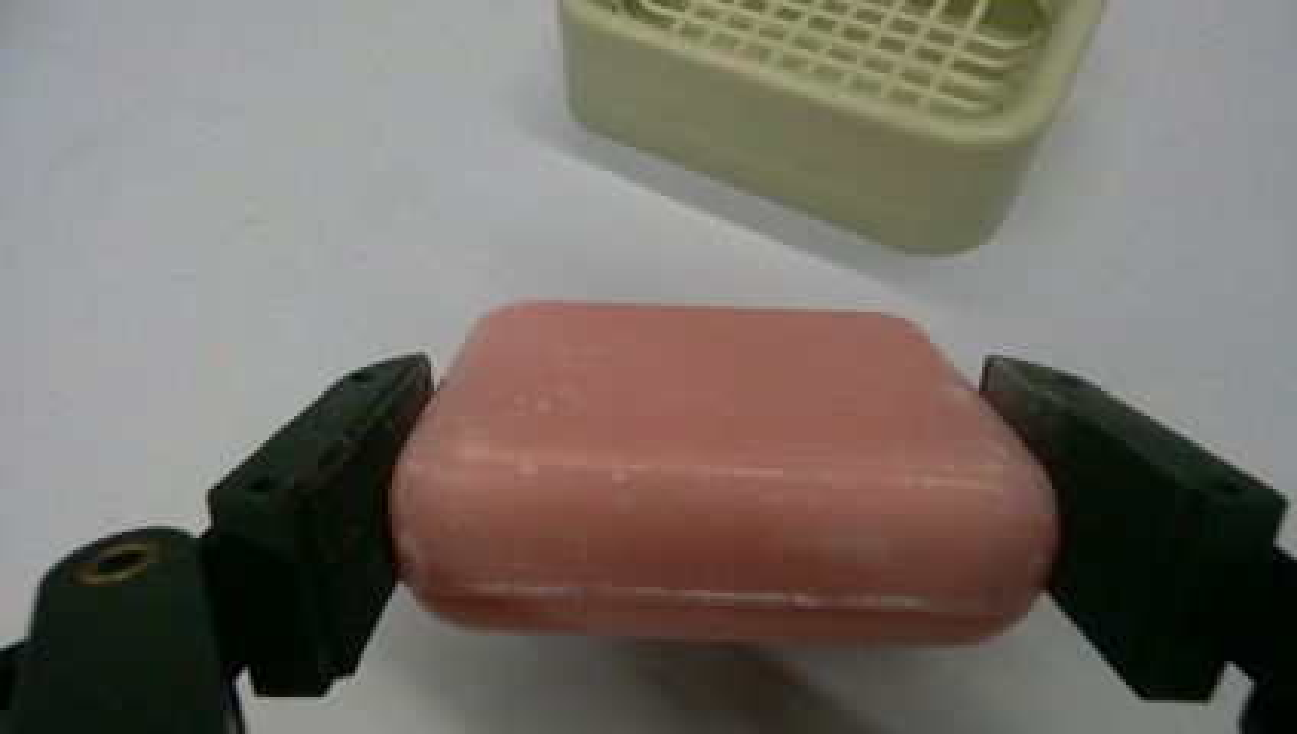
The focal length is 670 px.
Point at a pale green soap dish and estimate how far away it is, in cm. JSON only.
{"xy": [867, 108], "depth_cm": 13.8}
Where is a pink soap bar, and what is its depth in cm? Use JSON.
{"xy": [689, 472], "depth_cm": 6.9}
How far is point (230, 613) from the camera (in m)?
0.065
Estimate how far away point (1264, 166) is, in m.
0.164
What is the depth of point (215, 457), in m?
0.144
